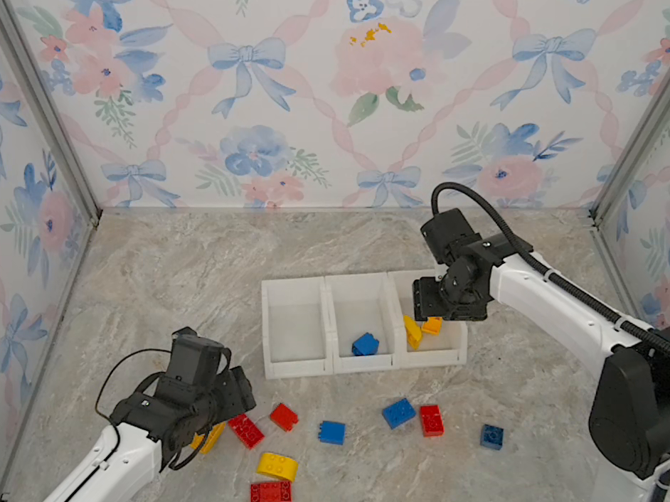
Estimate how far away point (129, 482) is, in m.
0.536
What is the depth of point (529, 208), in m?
1.255
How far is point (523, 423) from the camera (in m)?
0.918
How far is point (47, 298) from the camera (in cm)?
108.8
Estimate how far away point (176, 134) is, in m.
1.111
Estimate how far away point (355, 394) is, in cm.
95.1
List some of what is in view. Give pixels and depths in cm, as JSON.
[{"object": "dark blue lego brick", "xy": [492, 437], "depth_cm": 87.9}, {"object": "blue lego brick", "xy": [329, 432], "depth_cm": 90.8}, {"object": "red lego brick", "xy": [264, 493], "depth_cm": 82.5}, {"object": "small red lego brick", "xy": [284, 417], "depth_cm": 91.8}, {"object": "red lego brick", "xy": [432, 426], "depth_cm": 89.7}, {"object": "yellow lego brick", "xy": [286, 467], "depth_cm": 85.5}]
